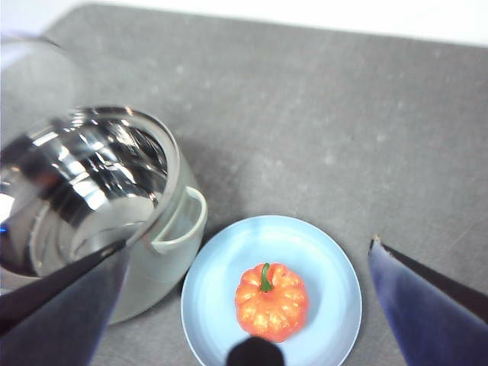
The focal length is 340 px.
**How broad is the pumpkin (cm)?**
7.4 cm.

**If you measured straight from the plate near (x=320, y=267) to the pumpkin near (x=271, y=301) with a ruler, what would you get (cm)?**
9.5 cm.

**Does the pumpkin or the plate sit farther from the camera?**
The plate.

